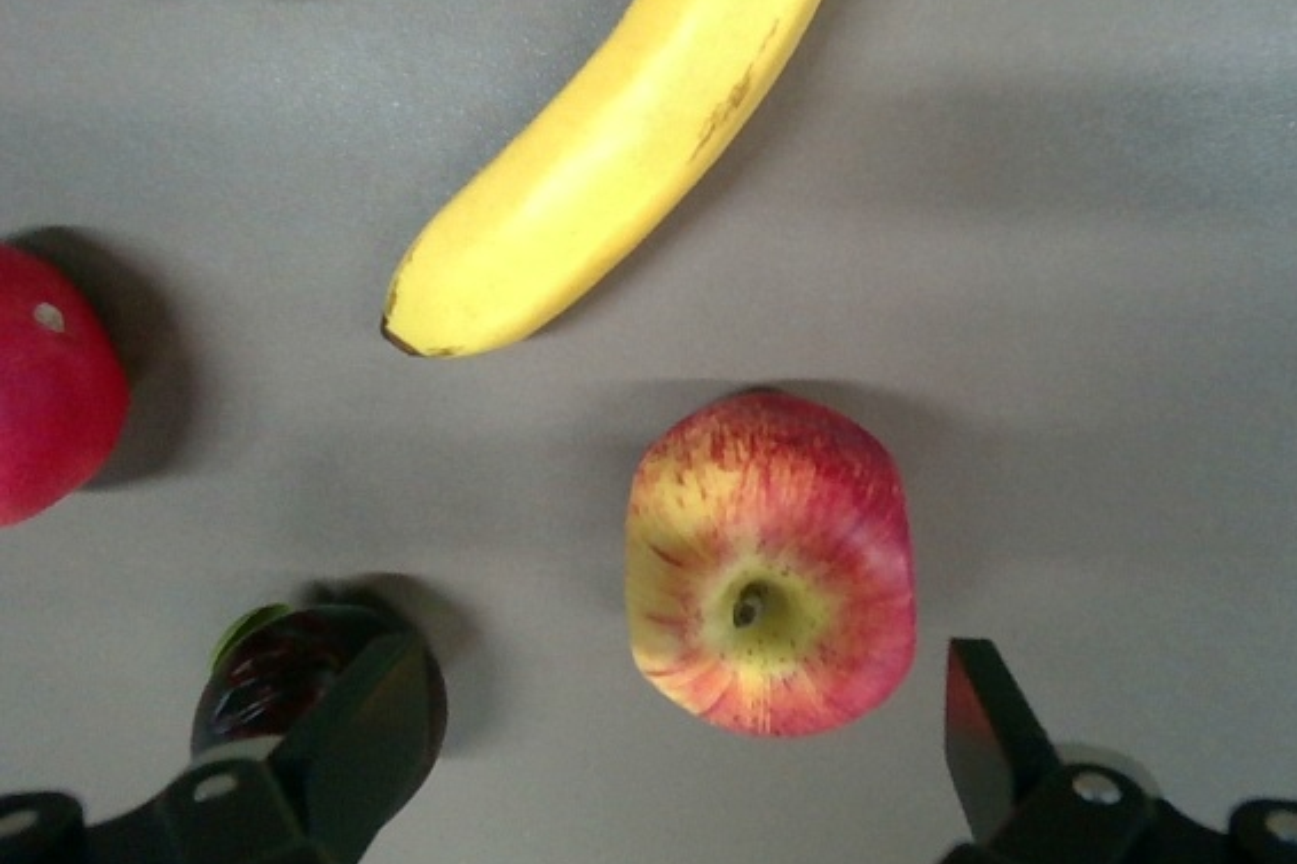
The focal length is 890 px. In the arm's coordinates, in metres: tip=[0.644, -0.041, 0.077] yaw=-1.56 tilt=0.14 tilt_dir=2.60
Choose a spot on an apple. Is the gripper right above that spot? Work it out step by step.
Apple: pixel (766, 560)
Going straight down, the gripper lands at: (696, 637)
Gap right in the picture ≈ 0.014 m
Gap up in the picture ≈ 0.016 m
Picture right, in the arm's axes = (cos(yaw), sin(yaw)) = (cos(-1.56), sin(-1.56)) = (0.011, -1.000)
Picture up, in the arm's axes = (-sin(yaw), cos(yaw)) = (1.000, 0.011)
Move = gap right × picture right + gap up × picture up = 0.014 × (0.011, -1.000) + 0.016 × (1.000, 0.011) = (0.016, -0.014) m
New position = tip + move = (0.644, -0.041) + (0.016, -0.014) = (0.660, -0.055) m
Length of the move = √(0.016² + (-0.014)²) = 0.021 m
Lined up (within 0.02 m)? 0.021 ≥ 0.02, so no
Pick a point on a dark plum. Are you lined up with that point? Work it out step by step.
Dark plum: pixel (273, 670)
Going straight down, the gripper lands at: (696, 637)
Gap right in the picture ≈ -0.109 m
Gap up in the picture ≈ -0.026 m
Picture right, in the arm's axes = (cos(yaw), sin(yaw)) = (cos(-1.56), sin(-1.56)) = (0.011, -1.000)
Picture up, in the arm's axes = (-sin(yaw), cos(yaw)) = (1.000, 0.011)
Move = gap right × picture right + gap up × picture up = -0.109 × (0.011, -1.000) + (-0.026) × (1.000, 0.011) = (-0.027, 0.109) m
New position = tip + move = (0.644, -0.041) + (-0.027, 0.109) = (0.617, 0.068) m
Length of the move = √((-0.027)² + 0.109²) = 0.112 m
Lined up (within 0.02 m)? 0.112 ≥ 0.02, so no
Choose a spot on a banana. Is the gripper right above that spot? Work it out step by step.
Banana: pixel (665, 67)
Going straight down, the gripper lands at: (696, 637)
Gap right in the picture ≈ -0.006 m
Gap up in the picture ≈ 0.114 m
Picture right, in the arm's axes = (cos(yaw), sin(yaw)) = (cos(-1.56), sin(-1.56)) = (0.011, -1.000)
Picture up, in the arm's axes = (-sin(yaw), cos(yaw)) = (1.000, 0.011)
Move = gap right × picture right + gap up × picture up = -0.006 × (0.011, -1.000) + 0.114 × (1.000, 0.011) = (0.114, 0.007) m
New position = tip + move = (0.644, -0.041) + (0.114, 0.007) = (0.758, -0.034) m
Length of the move = √(0.114² + 0.007²) = 0.114 m
Lined up (within 0.02 m)? 0.114 ≥ 0.02, so no
